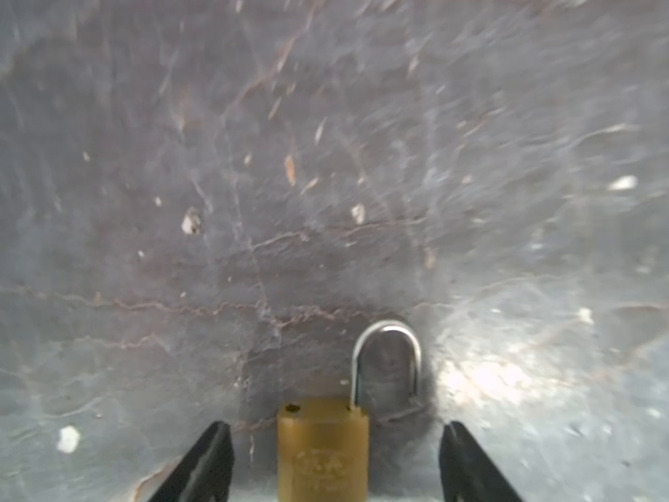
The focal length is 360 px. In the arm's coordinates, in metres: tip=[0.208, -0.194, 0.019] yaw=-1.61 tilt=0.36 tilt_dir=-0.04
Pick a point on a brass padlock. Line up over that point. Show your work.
Brass padlock: pixel (321, 453)
Going straight down, the gripper lands at: (329, 440)
Gap right in the image: about -0.002 m
Gap up in the image: about -0.003 m
Image right, in the arm's axes = (cos(yaw), sin(yaw)) = (cos(-1.61), sin(-1.61)) = (-0.039, -0.999)
Image up, in the arm's axes = (-sin(yaw), cos(yaw)) = (0.999, -0.039)
Move = gap right * image right + gap up * image up = -0.002 * (-0.039, -0.999) + (-0.003) * (0.999, -0.039) = (-0.003, 0.002) m
Goal = tip + move = (0.208, -0.194) + (-0.003, 0.002) = (0.205, -0.192) m
Distance to move = sqrt((-0.003)^2 + 0.002^2) = 0.004 m
Lined up before moving (within 0.02 m)? 0.004 < 0.02, so yes
